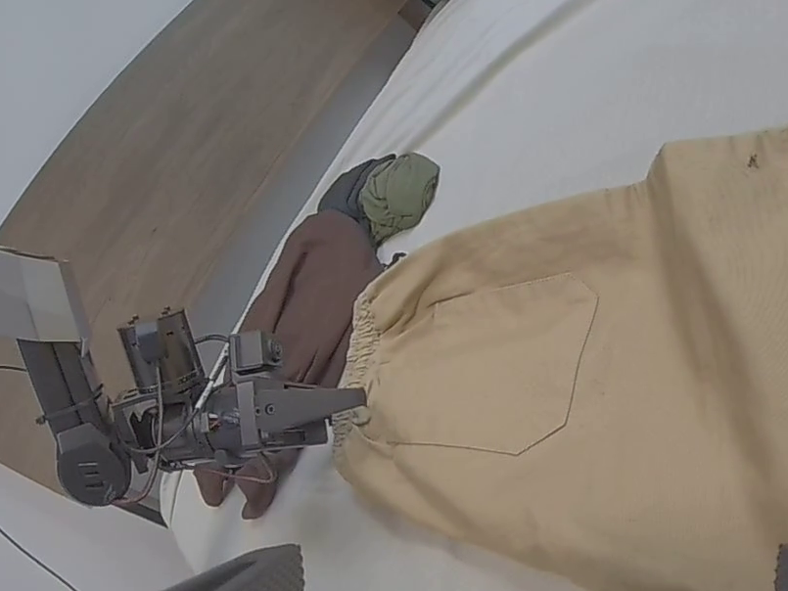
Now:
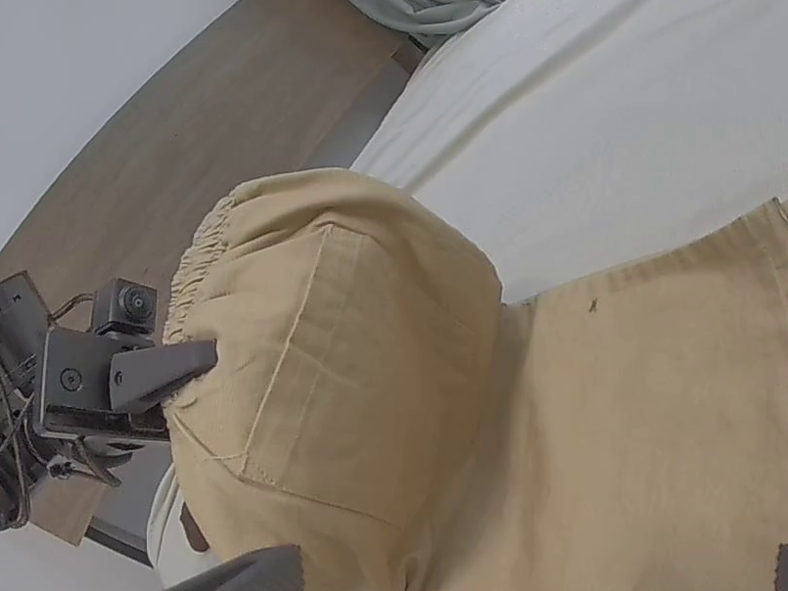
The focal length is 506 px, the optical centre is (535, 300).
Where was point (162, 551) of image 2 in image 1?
[176, 513]
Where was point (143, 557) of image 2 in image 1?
[158, 518]
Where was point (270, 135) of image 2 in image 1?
[277, 93]
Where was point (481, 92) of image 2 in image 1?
[493, 42]
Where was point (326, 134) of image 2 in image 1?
[334, 91]
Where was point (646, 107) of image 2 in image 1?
[667, 45]
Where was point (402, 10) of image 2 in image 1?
out of view
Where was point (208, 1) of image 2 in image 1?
out of view
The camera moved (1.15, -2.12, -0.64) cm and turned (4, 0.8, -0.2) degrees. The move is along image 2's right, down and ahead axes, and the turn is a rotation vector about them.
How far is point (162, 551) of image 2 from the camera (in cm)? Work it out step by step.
Match in image 1: (176, 513)
Lens distortion: too large to triangulate
Depth: about 66.3 cm
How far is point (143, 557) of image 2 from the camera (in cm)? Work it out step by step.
Match in image 1: (158, 518)
Lens distortion: too large to triangulate
Depth: about 73.1 cm
